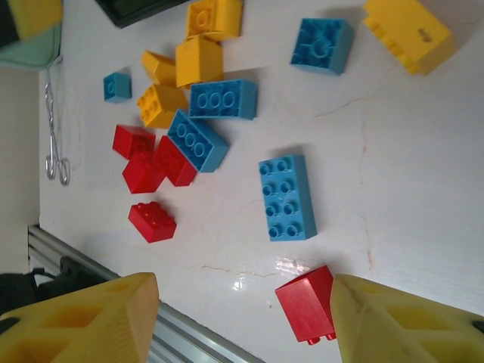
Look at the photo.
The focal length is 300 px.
Input: If the photo were a map with north at the top, would the red brick seen at (x=308, y=305) be north of the blue two-by-four?
Output: no
Input: If the items were numbered upward starting from the bottom of the picture, which of the blue two-by-four or the red brick seen at (x=308, y=305) gets the larger number?
Output: the blue two-by-four
